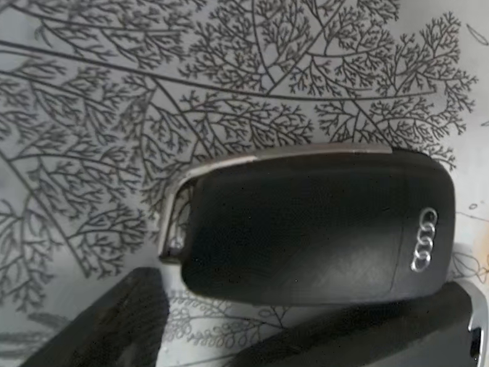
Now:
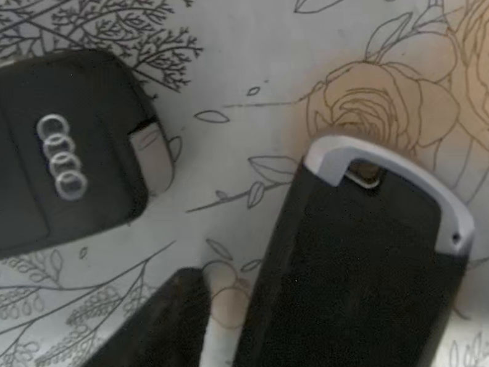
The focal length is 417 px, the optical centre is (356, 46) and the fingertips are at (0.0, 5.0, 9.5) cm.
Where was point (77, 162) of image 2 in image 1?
[431, 246]
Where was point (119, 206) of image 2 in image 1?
[435, 285]
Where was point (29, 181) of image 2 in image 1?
[399, 252]
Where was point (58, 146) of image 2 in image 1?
[427, 232]
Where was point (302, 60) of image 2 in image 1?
out of view
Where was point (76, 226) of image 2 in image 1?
[402, 292]
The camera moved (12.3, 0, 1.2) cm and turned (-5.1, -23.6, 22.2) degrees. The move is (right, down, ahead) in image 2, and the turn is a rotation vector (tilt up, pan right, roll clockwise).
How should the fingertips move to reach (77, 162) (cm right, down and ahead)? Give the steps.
Same point in image 1: (431, 246)
Lens distortion: small
Corrected for the turn = (431, 246) rotated by (5.1, 23.6, -22.2) degrees = (707, 154)
Shift in x = 707 - 77 = 630 px
Pixels from centre = 707 - 356 = 351 px
Depth = (focal length * move right - pixels from centre * move ahead) / shift = (417 * 12.3 - 351 * 1.2) / 630 = (5129.1 - 421.2) / 630 = 4707.9 / 630 = 7.5 cm
Right of the camera ~ -5.0 cm
Down from the camera ~ 1.9 cm
Offset = (right, down, depth) - fingertips = (-5.0, 1.9, 7.5) - (0.0, 5.0, 9.5) = (-5.0, -3.1, -2.0) cm
Would closing now pinch that exact spot? no
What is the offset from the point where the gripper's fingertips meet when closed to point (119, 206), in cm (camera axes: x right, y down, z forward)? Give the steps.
Same point in image 1: (435, 285)
Lens distortion: small
Corrected for the turn = (435, 285) rotated by (5.1, 23.6, -22.2) degrees = (730, 195)
Shift in x = 730 - 119 = 611 px
Pixels from centre = 730 - 356 = 374 px
Depth = (focal length * move right - pixels from centre * move ahead) / shift = (417 * 12.3 - 374 * 1.2) / 611 = (5129.1 - 448.8) / 611 = 4680.3 / 611 = 7.7 cm
Right of the camera = (x - centre x) * depth / focal length = (119 - 356) * 7.7 / 417 = -4.4 cm
Down from the camera = (y - centre y) * depth / focal length = (206 - 46) * 7.7 / 417 = 3.0 cm
Offset = (right, down, depth) - fingertips = (-4.4, 3.0, 7.7) - (0.0, 5.0, 9.5) = (-4.4, -2.0, -1.8) cm
Would closing now pinch that exact spot? no
